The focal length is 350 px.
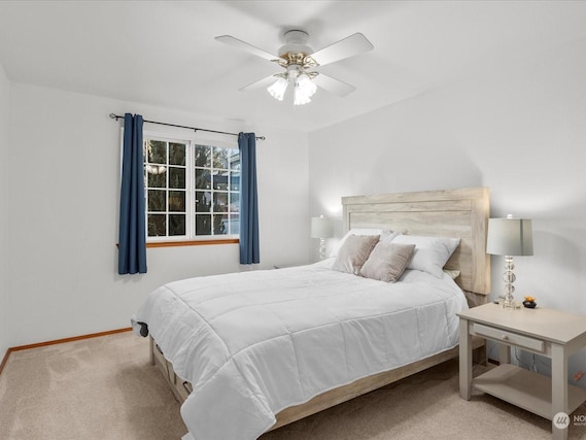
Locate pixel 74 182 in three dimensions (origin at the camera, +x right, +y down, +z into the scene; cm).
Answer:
(-218, -37, 353)

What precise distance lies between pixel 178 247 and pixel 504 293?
335 cm

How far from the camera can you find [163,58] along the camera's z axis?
273 centimetres

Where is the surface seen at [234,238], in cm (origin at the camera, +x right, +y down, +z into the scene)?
(-75, 24, 449)

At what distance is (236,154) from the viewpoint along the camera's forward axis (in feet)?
14.9

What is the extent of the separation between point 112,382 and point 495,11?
11.7 ft

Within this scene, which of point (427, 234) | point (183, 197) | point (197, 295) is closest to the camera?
point (197, 295)

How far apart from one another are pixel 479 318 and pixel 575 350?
50 centimetres

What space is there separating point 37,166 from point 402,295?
11.4 ft

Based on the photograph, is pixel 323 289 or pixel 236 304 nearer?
pixel 236 304

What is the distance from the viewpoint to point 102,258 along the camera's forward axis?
367cm

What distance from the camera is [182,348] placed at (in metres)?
1.90

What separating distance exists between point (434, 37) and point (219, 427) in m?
2.63

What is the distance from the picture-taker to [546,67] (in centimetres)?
251

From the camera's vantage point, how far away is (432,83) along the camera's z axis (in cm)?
315

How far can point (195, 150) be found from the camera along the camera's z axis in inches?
168

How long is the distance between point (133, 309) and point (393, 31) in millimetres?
3616

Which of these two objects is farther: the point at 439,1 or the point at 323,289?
the point at 323,289

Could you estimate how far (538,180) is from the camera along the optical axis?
2.54m

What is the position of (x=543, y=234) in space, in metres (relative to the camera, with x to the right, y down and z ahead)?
(1.87, 0.11, 2.52)

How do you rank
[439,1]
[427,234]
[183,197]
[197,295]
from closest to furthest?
1. [439,1]
2. [197,295]
3. [427,234]
4. [183,197]

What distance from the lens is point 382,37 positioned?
2349mm

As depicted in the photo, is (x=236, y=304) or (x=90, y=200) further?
(x=90, y=200)
